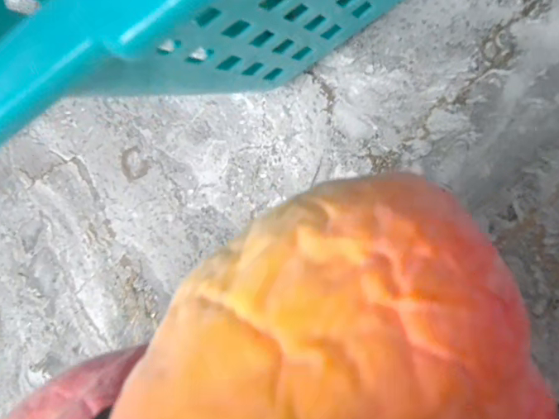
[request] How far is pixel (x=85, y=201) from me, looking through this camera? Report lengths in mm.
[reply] 225 millimeters
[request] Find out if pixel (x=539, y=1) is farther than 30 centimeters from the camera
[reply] No
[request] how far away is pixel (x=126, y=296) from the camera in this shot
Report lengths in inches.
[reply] 8.2 inches
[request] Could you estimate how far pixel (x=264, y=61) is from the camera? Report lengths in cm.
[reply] 14.8 centimeters
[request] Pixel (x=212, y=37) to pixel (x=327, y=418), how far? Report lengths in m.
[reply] 0.079 meters
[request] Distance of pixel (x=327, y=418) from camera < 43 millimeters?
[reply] No
